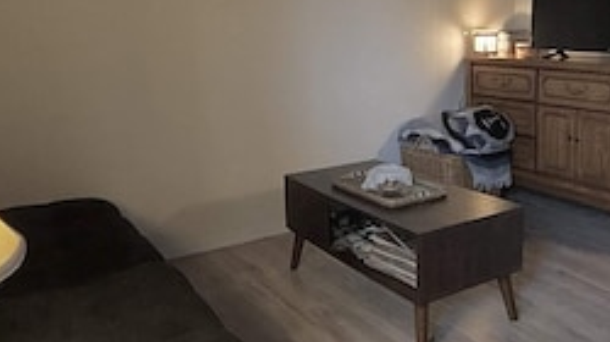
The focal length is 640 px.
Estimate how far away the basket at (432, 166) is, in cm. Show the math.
Edge pixels: (400, 154), (472, 178)
True size ≈ 39.8 cm
Size in pixels = √((472 - 400)² + (178 - 154)²) = 76 px
Distance from the camera = focal length × true size / size in pixels = 640 × 39.8 / 76 = 335.2 cm
